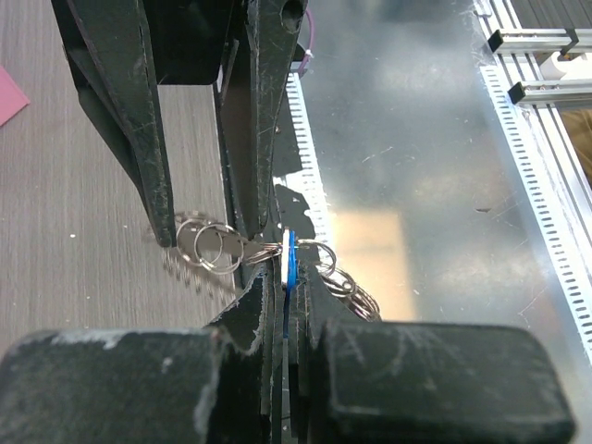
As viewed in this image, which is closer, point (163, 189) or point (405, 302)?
point (163, 189)

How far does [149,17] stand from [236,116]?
1.84 inches

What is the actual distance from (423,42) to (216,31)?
24.02 inches

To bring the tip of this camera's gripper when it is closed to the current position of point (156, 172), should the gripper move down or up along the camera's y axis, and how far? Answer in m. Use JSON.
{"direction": "up", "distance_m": 0.035}

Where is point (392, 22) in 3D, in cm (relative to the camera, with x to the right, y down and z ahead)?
(17.1, -36.0, 64.4)

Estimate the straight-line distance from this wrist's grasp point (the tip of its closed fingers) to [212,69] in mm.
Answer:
97

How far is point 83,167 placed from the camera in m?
0.47

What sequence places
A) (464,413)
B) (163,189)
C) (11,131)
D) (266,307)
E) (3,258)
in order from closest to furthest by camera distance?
(464,413)
(266,307)
(163,189)
(3,258)
(11,131)

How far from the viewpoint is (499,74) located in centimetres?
65.1

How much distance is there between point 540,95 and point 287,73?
678 millimetres

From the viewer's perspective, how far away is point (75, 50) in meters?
0.13

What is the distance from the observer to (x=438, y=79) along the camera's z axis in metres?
0.62

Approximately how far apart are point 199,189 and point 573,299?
56.9cm

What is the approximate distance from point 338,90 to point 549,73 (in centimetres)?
41.7

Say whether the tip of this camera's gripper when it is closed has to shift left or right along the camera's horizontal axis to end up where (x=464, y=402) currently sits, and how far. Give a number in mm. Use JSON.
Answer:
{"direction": "right", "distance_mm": 17}

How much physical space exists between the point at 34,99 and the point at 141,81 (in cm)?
50.8

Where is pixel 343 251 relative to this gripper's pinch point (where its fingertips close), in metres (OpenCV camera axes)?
(0.067, 0.019, 0.348)

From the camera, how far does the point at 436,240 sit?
0.53 metres

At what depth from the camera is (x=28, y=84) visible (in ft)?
1.62

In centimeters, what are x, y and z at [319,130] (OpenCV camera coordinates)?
(3.4, -14.1, 54.9)

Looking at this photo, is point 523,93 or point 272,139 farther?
point 523,93

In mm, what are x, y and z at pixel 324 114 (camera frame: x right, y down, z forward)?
(42, -169, 560)

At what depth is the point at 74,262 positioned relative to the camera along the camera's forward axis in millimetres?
436

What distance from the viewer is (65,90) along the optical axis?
502mm

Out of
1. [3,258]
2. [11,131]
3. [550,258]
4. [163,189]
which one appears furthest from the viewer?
[550,258]

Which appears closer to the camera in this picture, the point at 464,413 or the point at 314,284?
the point at 464,413

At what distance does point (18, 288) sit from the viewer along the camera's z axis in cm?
41.7
